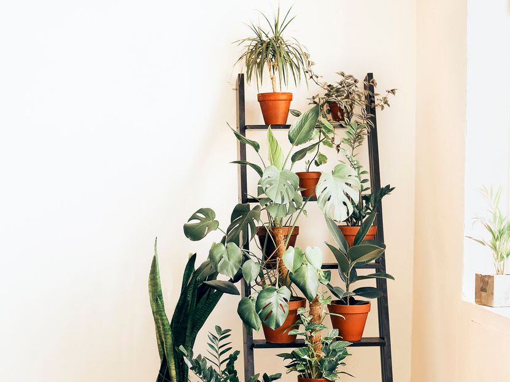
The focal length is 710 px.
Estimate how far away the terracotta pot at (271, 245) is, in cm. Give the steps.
Edge pixels: (256, 233), (299, 233)
Real size: about 20.1 cm
Apparent size = 299 - 256 = 43 px
Distance from the camera = focal length * real size / apparent size = 710 * 20.1 / 43 = 331.9 cm
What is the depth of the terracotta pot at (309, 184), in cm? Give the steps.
Edge pixels: (309, 171), (309, 197)
Real size: about 12.5 cm
Apparent size = 197 - 171 = 26 px
Distance from the camera = focal length * real size / apparent size = 710 * 12.5 / 26 = 341.3 cm
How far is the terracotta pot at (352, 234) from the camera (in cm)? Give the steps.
Edge pixels: (338, 227), (376, 227)
Real size: about 18.1 cm
Apparent size = 376 - 338 = 38 px
Distance from the camera = focal length * real size / apparent size = 710 * 18.1 / 38 = 338.2 cm
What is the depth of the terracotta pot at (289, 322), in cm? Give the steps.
Edge pixels: (290, 298), (290, 343)
Real size: about 20.7 cm
Apparent size = 343 - 298 = 45 px
Distance from the camera = focal length * real size / apparent size = 710 * 20.7 / 45 = 326.6 cm
